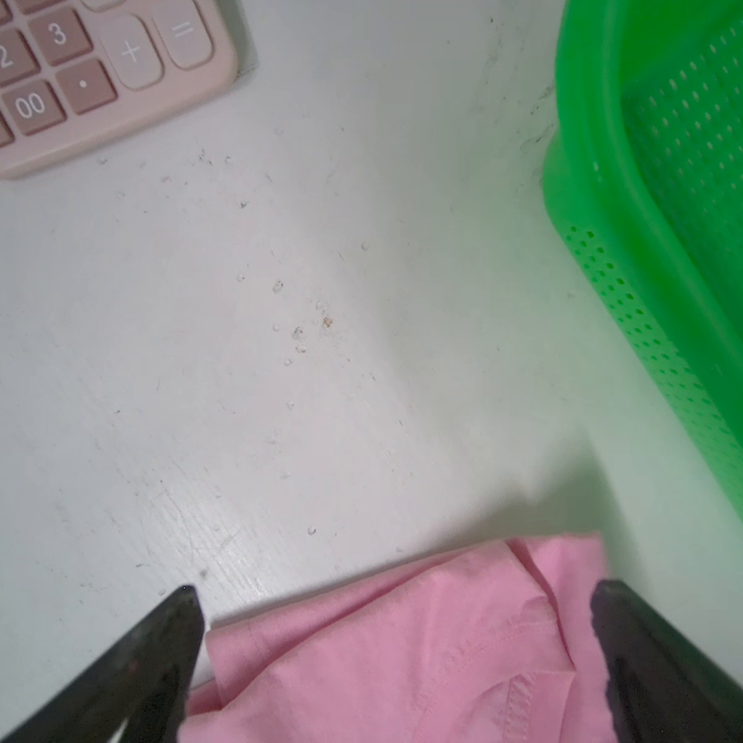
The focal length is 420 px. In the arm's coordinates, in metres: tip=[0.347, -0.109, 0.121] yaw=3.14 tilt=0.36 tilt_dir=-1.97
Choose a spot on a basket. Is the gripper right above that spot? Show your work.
Basket: at (652, 277)
Spot straight below the gripper: (371, 441)
Offset right in the image ≈ 0.076 m
Offset up in the image ≈ 0.070 m
Image right, in the arm's axes = (cos(yaw), sin(yaw)) = (cos(3.14), sin(3.14)) = (-1.000, 0.002)
Image up, in the arm's axes = (-sin(yaw), cos(yaw)) = (-0.002, -1.000)
Move = offset right · image right + offset up · image up = 0.076 · (-1.000, 0.002) + 0.070 · (-0.002, -1.000) = (-0.076, -0.070) m
Target = tip + move = (0.347, -0.109) + (-0.076, -0.070) = (0.271, -0.179) m
Length of the move = √((-0.076)² + (-0.070)²) = 0.103 m
Lined up (within 0.02 m)? 0.103 ≥ 0.02, so no
